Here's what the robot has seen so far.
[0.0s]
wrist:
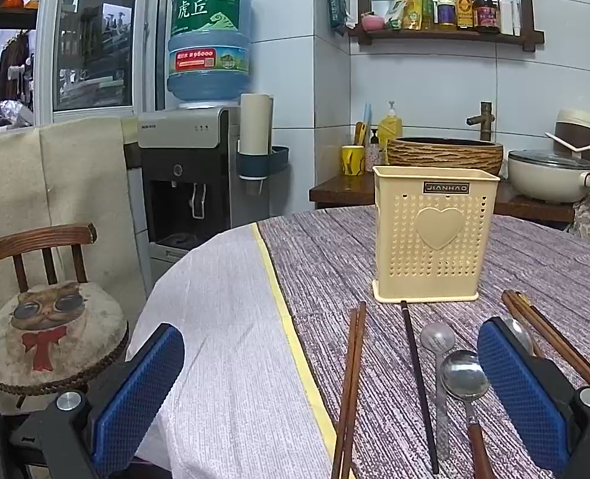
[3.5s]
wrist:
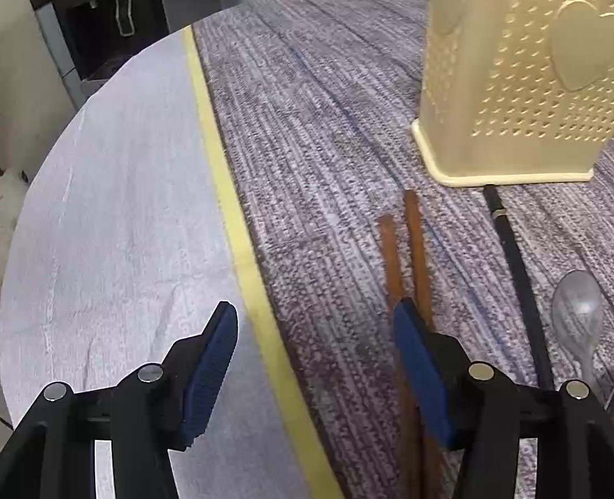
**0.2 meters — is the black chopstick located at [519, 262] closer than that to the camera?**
yes

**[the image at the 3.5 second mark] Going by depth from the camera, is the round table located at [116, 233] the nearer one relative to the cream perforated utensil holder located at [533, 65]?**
no

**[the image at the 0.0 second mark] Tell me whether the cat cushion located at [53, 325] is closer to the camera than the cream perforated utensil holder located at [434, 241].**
no

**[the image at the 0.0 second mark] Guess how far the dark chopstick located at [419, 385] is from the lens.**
0.278 meters

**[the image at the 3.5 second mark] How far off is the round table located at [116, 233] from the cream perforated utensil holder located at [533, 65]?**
0.230 meters

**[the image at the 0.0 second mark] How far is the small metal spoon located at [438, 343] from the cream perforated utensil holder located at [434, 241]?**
0.120 meters

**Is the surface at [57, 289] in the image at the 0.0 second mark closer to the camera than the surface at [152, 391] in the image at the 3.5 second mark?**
no

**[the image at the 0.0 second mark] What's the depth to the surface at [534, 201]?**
0.856 meters

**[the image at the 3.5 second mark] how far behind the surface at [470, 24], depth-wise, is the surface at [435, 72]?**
0.048 meters

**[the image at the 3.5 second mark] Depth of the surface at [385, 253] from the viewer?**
0.159 meters

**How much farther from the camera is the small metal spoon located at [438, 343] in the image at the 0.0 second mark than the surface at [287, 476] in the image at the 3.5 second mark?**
0.209 meters

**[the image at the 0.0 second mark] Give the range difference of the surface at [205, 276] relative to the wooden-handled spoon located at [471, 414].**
0.262 meters

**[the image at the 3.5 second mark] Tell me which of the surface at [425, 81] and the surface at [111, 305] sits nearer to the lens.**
the surface at [111, 305]

